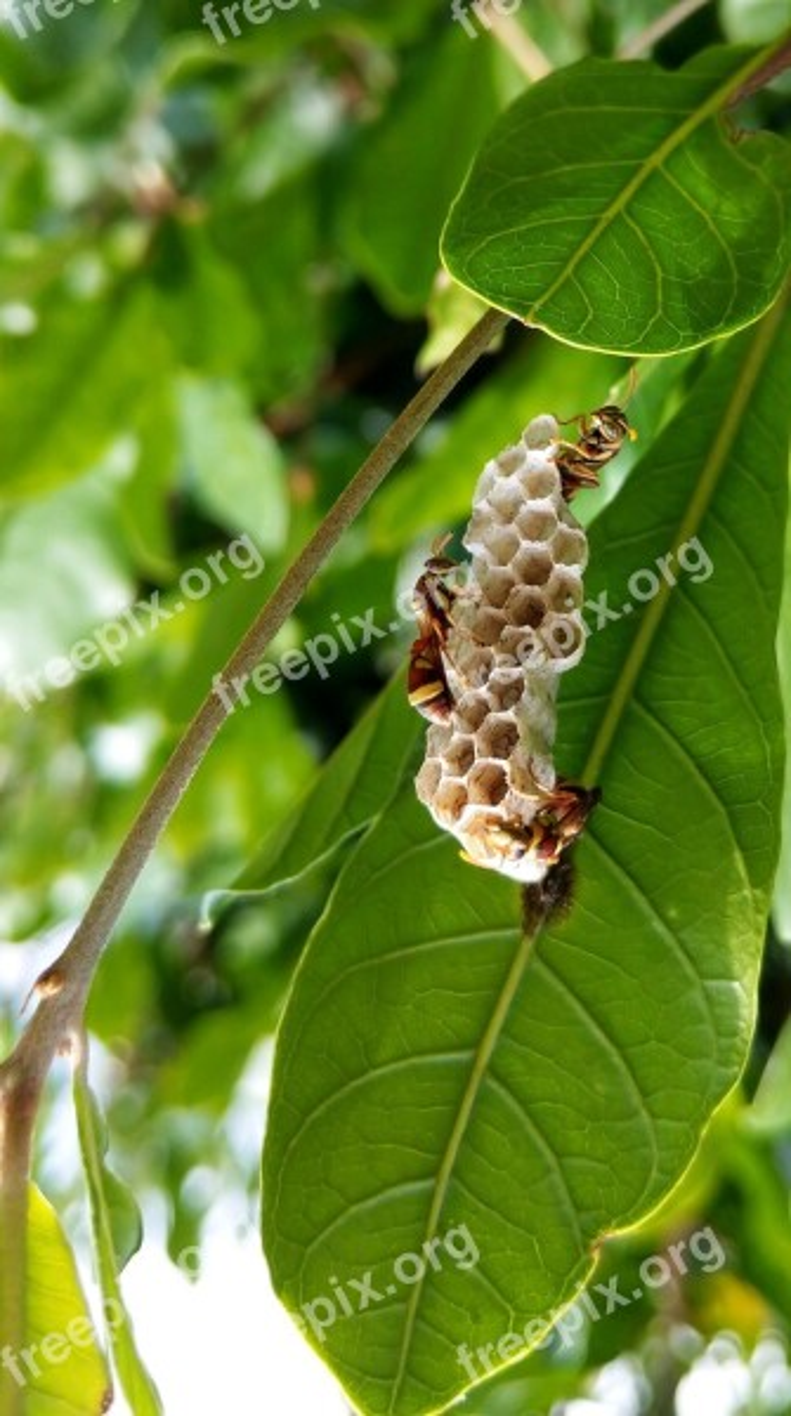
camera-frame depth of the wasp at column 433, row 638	227 mm
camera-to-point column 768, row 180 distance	243 mm
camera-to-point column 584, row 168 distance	239 mm
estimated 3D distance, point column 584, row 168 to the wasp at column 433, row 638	45 mm
